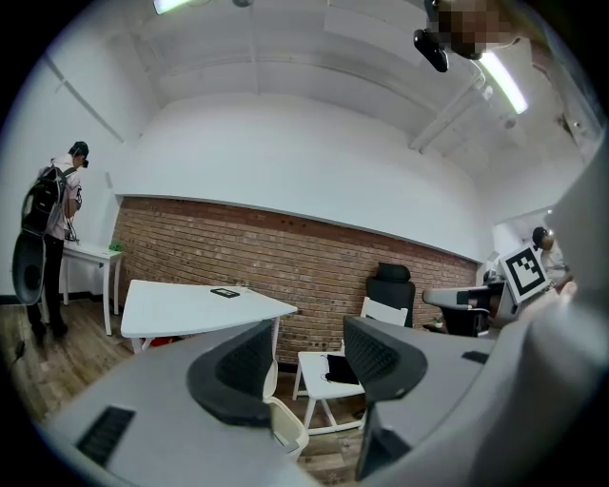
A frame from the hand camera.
Length of the straight line joining the surface at column 325, row 246 and the surface at column 418, row 180? Don't use digits. One hundred forty-one centimetres.
Guess how far the surface at column 395, row 201 is from the lens. Don't use digits. One hundred twenty-eight centimetres.
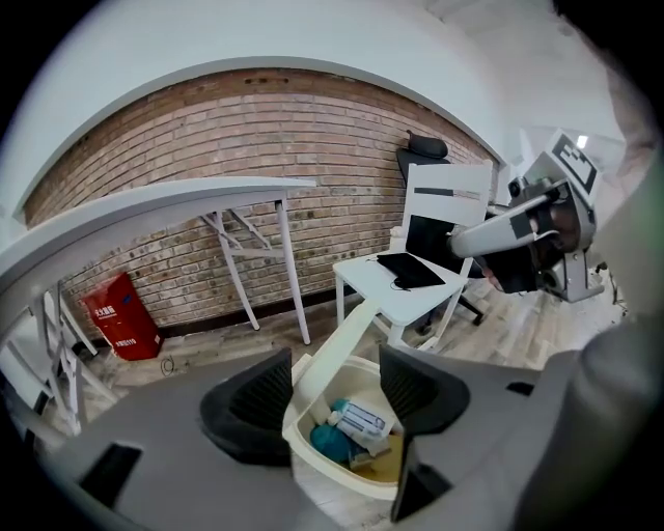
Length of the straight line joining the surface at column 377, row 223 and the surface at column 249, row 285? Don't use digits. Ninety-one centimetres.
Guess how far the surface at column 404, row 220 is from the lens. Don't use digits. Seventy-two centimetres.
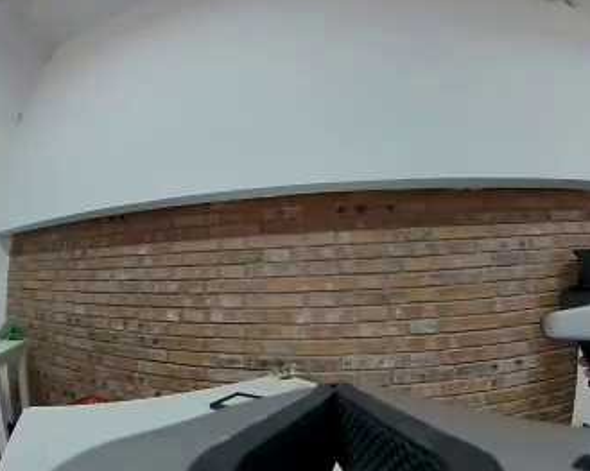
Length of the straight line joining the surface at column 149, row 33 and the surface at column 144, row 172? Don't use digits. One hundred six centimetres.
Guess how far the surface at column 144, row 172 is from the lens. Don't use digits. One hundred twelve centimetres.
